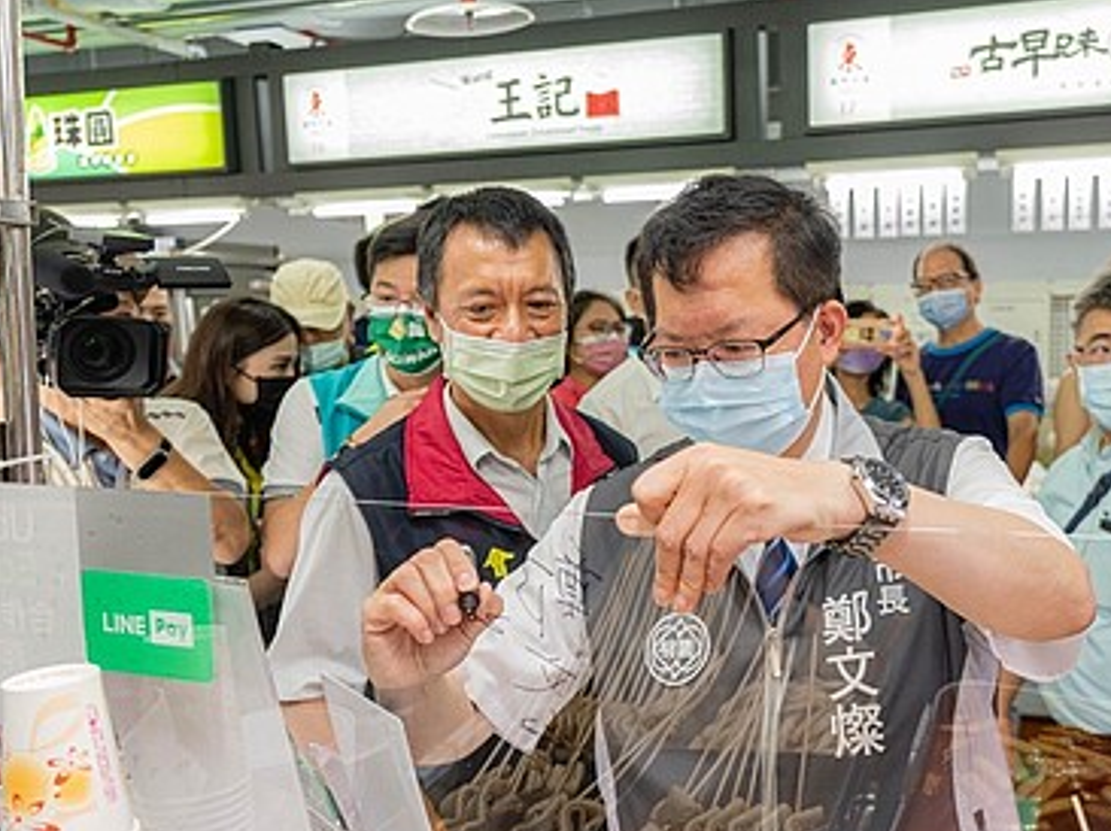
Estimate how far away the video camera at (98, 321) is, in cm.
197.4
